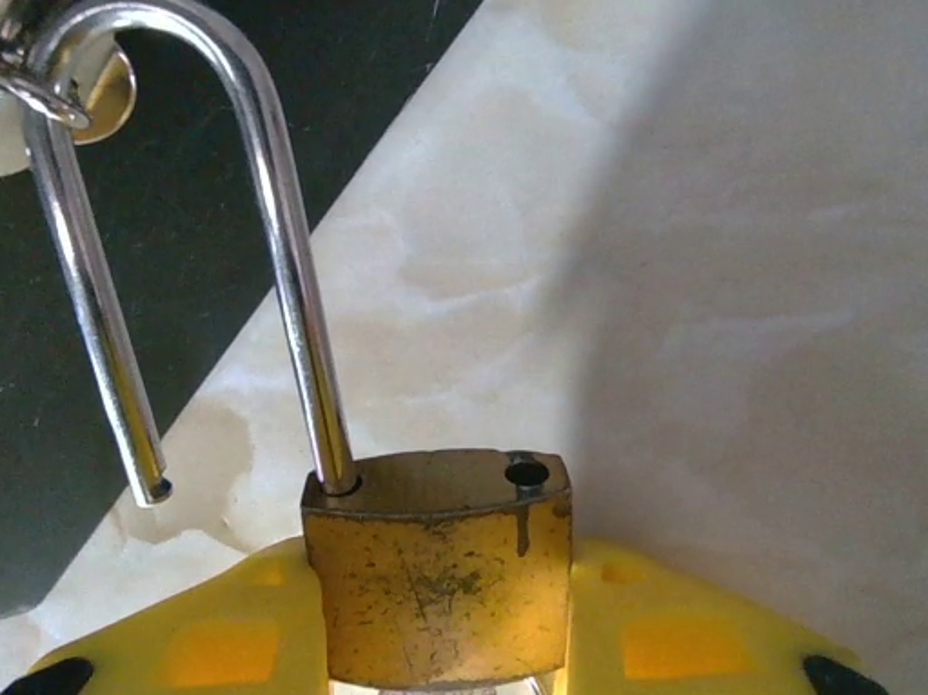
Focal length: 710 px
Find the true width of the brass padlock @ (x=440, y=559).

2.9 cm

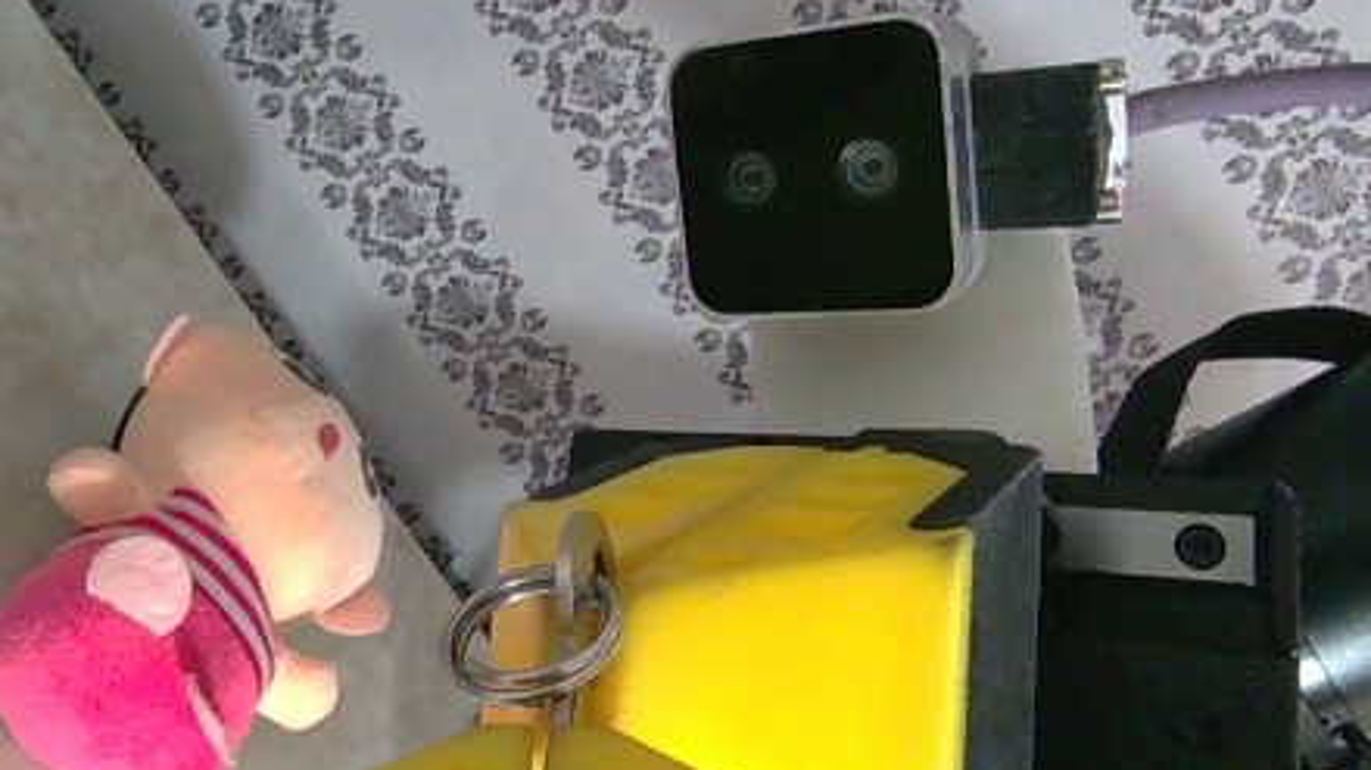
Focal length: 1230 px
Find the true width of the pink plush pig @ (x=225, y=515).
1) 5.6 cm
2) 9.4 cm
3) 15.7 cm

3)

